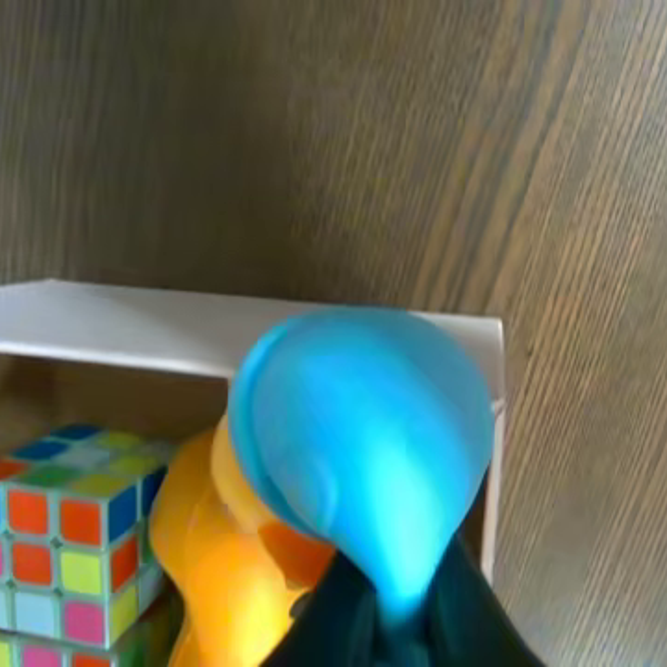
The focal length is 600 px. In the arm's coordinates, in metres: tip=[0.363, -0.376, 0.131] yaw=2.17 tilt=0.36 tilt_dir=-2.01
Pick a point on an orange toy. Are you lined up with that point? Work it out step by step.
Orange toy: at (243, 564)
Where the gripper would land: (400, 548)
Gap right in the picture ~ -0.059 m
Gap up in the picture ~ -0.043 m
Picture right, in the arm's axes = (cos(yaw), sin(yaw)) = (cos(2.17), sin(2.17)) = (-0.564, 0.826)
Picture up, in the arm's axes = (-sin(yaw), cos(yaw)) = (-0.826, -0.564)
Move = gap right * picture right + gap up * picture up = -0.059 * (-0.564, 0.826) + (-0.043) * (-0.826, -0.564) = (0.069, -0.024) m
Target = tip + move = (0.363, -0.376) + (0.069, -0.024) = (0.432, -0.400) m
Length of the move = sqrt(0.069**2 + (-0.024)**2) = 0.073 m
Lined up (within 0.02 m)? 0.073 >= 0.02, so no
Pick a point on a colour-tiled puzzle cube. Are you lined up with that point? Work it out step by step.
Colour-tiled puzzle cube: at (54, 503)
Where the gripper would land: (400, 548)
Gap right in the picture ~ -0.131 m
Gap up in the picture ~ -0.038 m (as if seen from straight overhead; perspective puts the point's pixel above the landing spot)
Picture right, in the arm's axes = (cos(yaw), sin(yaw)) = (cos(2.17), sin(2.17)) = (-0.564, 0.826)
Picture up, in the arm's axes = (-sin(yaw), cos(yaw)) = (-0.826, -0.564)
Move = gap right * picture right + gap up * picture up = -0.131 * (-0.564, 0.826) + (-0.038) * (-0.826, -0.564) = (0.105, -0.087) m
Target = tip + move = (0.363, -0.376) + (0.105, -0.087) = (0.468, -0.463) m
Length of the move = sqrt(0.105**2 + (-0.087)**2) = 0.136 m
Lined up (within 0.02 m)? 0.136 >= 0.02, so no
